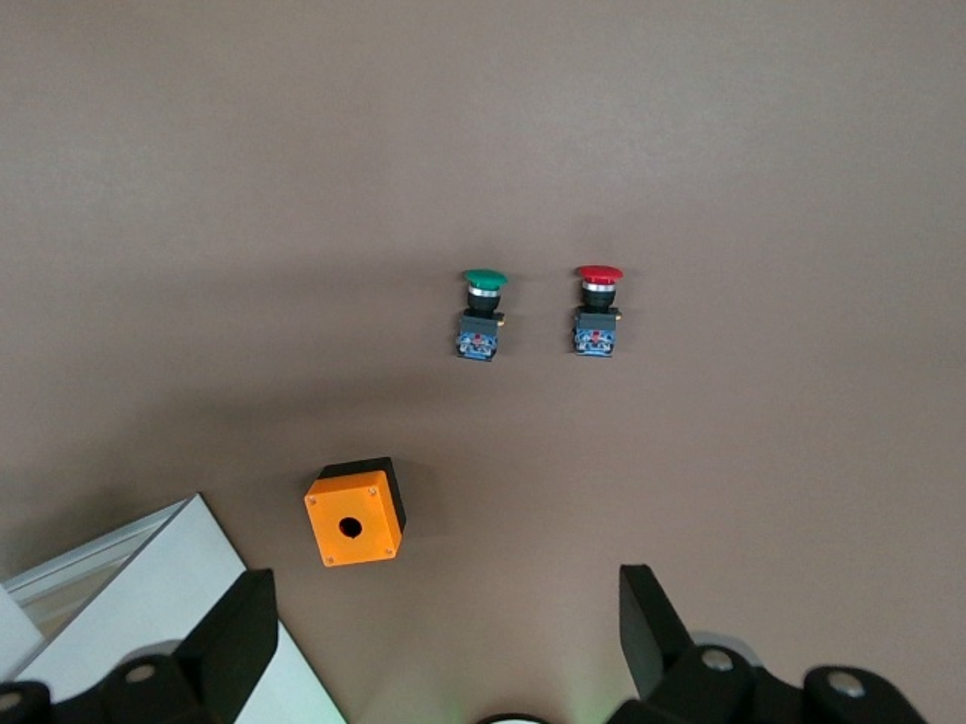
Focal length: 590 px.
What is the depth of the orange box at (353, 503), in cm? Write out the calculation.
Actual span ≈ 9.4 cm
Endpoints: (348, 464), (362, 561)
Span in the image = √((362 − 348)² + (561 − 464)²) = 98 px
Distance = focal length × actual span / span in the image = 590 × 9.4 / 98 = 56.6 cm
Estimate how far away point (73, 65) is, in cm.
50.2
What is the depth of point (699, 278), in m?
0.530
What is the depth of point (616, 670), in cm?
66.0
